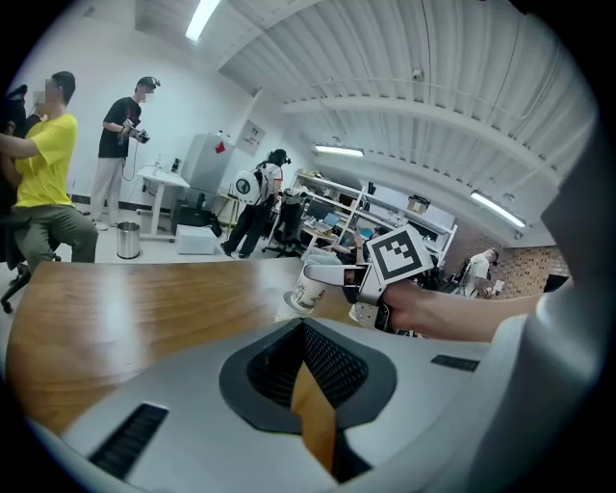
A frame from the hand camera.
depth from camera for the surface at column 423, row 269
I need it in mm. It's about 144 mm away.
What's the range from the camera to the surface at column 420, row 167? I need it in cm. I'd estimate 232.9 cm.
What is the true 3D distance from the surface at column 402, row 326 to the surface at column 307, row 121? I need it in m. About 3.855 m.
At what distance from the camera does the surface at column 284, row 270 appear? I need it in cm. 61.1 cm from the camera.
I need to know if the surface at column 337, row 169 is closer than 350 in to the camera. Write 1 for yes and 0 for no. 1
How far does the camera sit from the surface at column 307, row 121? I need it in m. Estimated at 2.747 m.
